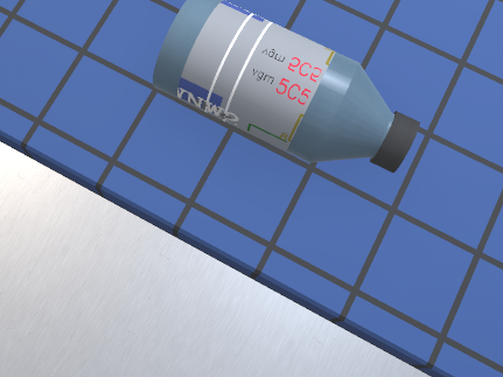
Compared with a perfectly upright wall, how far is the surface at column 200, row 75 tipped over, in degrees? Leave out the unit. 44
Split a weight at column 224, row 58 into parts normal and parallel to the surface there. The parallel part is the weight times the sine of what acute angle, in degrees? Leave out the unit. 20
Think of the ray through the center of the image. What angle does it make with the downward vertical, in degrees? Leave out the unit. 14
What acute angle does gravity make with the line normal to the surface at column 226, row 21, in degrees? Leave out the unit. 18
